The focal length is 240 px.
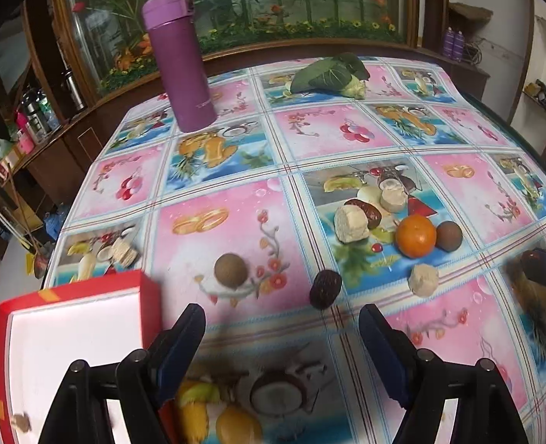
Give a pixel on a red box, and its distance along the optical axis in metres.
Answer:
[147,290], 0.140 metres

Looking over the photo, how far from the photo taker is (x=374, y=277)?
153mm

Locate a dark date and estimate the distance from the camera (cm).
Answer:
[325,289], 14.0 cm

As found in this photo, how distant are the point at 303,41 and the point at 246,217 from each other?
115.0cm

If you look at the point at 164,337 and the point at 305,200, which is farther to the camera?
the point at 305,200

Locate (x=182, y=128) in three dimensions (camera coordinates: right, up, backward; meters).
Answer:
(-0.137, 0.144, -0.324)

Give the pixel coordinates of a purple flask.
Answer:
(181, 59)

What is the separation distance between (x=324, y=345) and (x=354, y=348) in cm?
1.9

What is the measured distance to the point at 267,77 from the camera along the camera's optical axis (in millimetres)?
395

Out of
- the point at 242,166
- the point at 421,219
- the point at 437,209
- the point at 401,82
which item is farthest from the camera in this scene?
the point at 401,82

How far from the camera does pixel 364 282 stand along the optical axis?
0.499ft

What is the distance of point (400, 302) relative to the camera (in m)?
0.138

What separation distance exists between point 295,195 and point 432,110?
0.331 meters

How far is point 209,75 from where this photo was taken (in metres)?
0.974

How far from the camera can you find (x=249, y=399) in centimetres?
11.2

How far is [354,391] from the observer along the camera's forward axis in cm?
10.7

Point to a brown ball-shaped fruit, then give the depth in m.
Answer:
(230, 270), 0.154 m

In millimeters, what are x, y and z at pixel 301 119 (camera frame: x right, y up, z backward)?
(37, 142, -304)

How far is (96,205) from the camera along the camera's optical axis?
245 mm

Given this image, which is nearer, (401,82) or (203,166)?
(203,166)

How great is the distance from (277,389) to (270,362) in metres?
0.018
